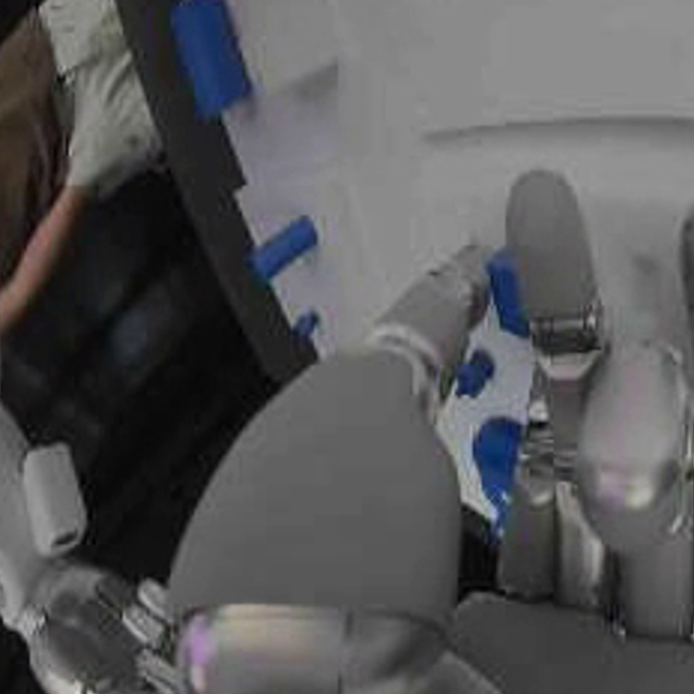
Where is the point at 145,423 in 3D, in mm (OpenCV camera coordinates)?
(-737, 204, 1432)

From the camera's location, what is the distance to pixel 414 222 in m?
0.17

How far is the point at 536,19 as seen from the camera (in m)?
0.08

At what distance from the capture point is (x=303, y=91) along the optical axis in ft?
0.62

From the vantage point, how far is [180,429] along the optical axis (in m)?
1.51

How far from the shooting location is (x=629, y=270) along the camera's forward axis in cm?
9.1

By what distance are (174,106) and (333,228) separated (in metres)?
0.32

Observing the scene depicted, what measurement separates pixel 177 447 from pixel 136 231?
2.115 feet

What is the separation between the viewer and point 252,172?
29.2cm

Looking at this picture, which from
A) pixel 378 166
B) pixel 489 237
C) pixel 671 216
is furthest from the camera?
pixel 378 166

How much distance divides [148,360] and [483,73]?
1.46 m

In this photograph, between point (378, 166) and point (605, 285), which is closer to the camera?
point (605, 285)

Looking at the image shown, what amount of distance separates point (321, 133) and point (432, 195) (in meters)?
0.07

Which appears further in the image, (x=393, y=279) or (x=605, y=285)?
(x=393, y=279)

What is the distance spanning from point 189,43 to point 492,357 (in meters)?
0.21

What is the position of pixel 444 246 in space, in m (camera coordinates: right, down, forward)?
(0.036, -0.031, 0.154)

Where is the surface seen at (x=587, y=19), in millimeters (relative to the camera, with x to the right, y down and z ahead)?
(49, -62, 71)

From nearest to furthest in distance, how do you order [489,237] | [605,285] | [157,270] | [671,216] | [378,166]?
[671,216] < [605,285] < [489,237] < [378,166] < [157,270]

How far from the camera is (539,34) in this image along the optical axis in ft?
0.27

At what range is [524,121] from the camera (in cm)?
9.7

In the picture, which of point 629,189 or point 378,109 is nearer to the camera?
point 629,189

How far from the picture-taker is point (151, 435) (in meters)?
1.46

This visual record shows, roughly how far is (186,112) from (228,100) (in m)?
0.21
